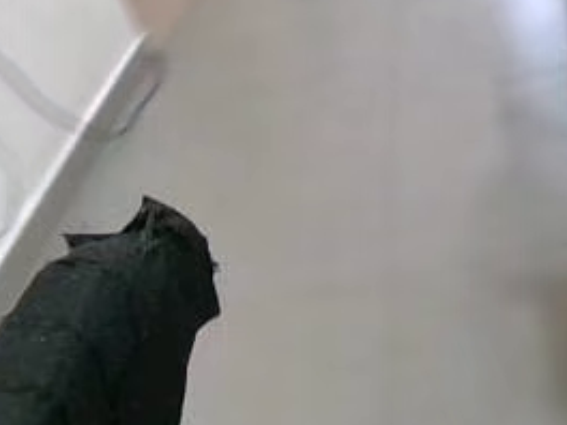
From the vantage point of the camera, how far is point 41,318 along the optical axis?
81mm

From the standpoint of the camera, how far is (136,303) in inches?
3.41

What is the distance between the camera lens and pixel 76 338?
0.252 feet

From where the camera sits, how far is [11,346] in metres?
0.078
